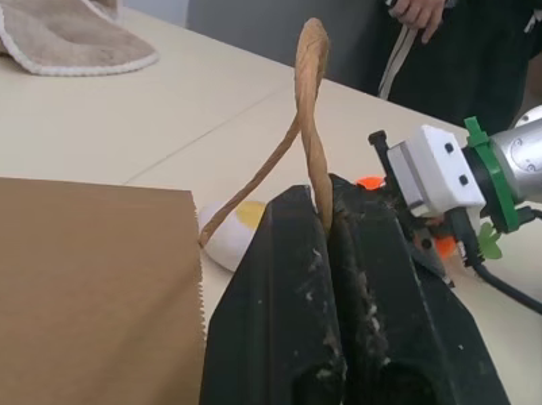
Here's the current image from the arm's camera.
- Can you see whether pixel (333, 290) or pixel (34, 16) is farther from the camera?
= pixel (34, 16)
- How far into the scene is pixel (19, 309), counting from the camera? Use cm. Digits only.
= 11.3
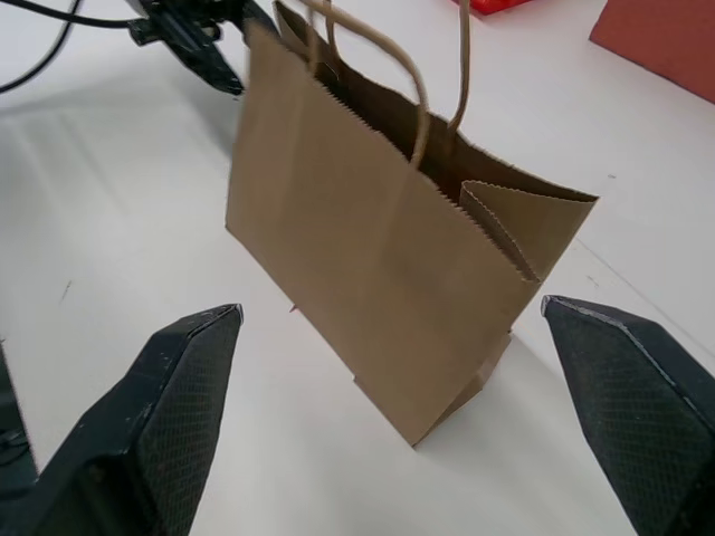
- Can you see whether pixel (64, 300) or pixel (315, 204) is farther from the camera?
= pixel (64, 300)
- How far into the scene is pixel (425, 139), counting from the camera? Use cm. Digits only.
= 18.3
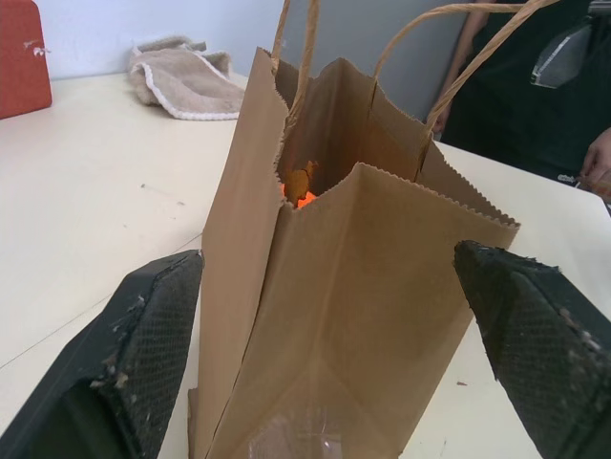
- Can you see whether pixel (4, 66) or pixel (211, 44) is farther from the camera?
= pixel (211, 44)
- How far into the scene is pixel (11, 387), counting from the camera? Use cm. Digits only.
= 19.2
